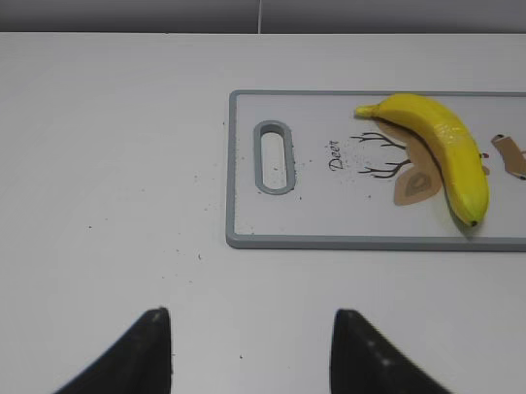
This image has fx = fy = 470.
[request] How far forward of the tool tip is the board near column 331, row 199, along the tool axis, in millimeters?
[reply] 332 millimeters
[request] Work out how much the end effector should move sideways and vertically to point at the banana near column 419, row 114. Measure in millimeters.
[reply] right: 178 millimeters and up: 0 millimeters
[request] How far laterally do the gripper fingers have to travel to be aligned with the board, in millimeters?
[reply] right: 81 millimeters
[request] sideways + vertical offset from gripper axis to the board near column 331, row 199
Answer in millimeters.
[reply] right: 81 millimeters and down: 70 millimeters
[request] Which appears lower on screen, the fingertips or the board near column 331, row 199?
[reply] the fingertips
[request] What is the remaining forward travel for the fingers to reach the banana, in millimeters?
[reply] 399 millimeters
